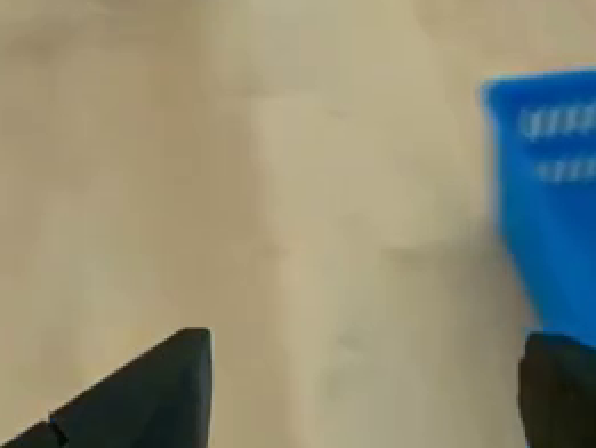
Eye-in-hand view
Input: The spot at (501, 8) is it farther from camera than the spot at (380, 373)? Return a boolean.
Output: true
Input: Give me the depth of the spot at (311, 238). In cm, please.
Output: about 30.2 cm
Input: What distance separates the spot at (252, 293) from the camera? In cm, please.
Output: about 28.7 cm
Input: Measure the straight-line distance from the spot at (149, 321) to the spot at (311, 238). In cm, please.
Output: about 7.3 cm
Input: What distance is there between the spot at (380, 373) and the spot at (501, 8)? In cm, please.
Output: about 22.8 cm
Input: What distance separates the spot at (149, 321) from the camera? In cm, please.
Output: about 28.0 cm
